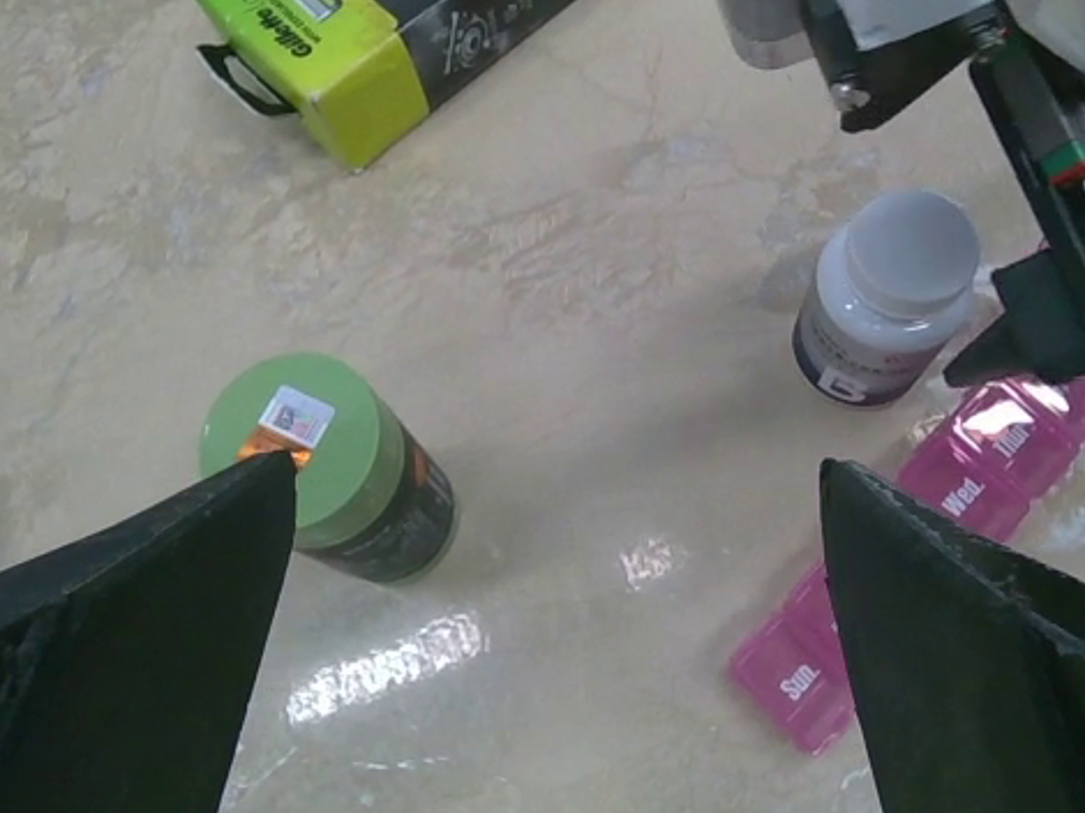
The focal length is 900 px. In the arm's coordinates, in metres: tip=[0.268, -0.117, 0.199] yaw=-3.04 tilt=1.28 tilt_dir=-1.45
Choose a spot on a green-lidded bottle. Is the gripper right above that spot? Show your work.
Green-lidded bottle: pixel (375, 502)
Spot straight below the gripper: (617, 624)
Error right in the image ~ -0.061 m
Error up in the image ~ 0.021 m
Image right, in the arm's axes = (cos(yaw), sin(yaw)) = (cos(-3.04), sin(-3.04)) = (-0.995, -0.101)
Image up, in the arm's axes = (-sin(yaw), cos(yaw)) = (0.101, -0.995)
Move = error right * image right + error up * image up = -0.061 * (-0.995, -0.101) + 0.021 * (0.101, -0.995) = (0.063, -0.015) m
Goal = tip + move = (0.268, -0.117) + (0.063, -0.015) = (0.331, -0.132) m
Length of the move = sqrt(0.063**2 + (-0.015)**2) = 0.065 m
Lined up (within 0.02 m)? 0.065 >= 0.02, so no
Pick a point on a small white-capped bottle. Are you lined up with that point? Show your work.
Small white-capped bottle: pixel (889, 299)
Spot straight below the gripper: (617, 624)
Error right in the image ~ 0.087 m
Error up in the image ~ 0.081 m
Image right, in the arm's axes = (cos(yaw), sin(yaw)) = (cos(-3.04), sin(-3.04)) = (-0.995, -0.101)
Image up, in the arm's axes = (-sin(yaw), cos(yaw)) = (0.101, -0.995)
Move = error right * image right + error up * image up = 0.087 * (-0.995, -0.101) + 0.081 * (0.101, -0.995) = (-0.078, -0.089) m
Goal = tip + move = (0.268, -0.117) + (-0.078, -0.089) = (0.190, -0.206) m
Length of the move = sqrt((-0.078)**2 + (-0.089)**2) = 0.118 m
Lined up (within 0.02 m)? 0.118 >= 0.02, so no
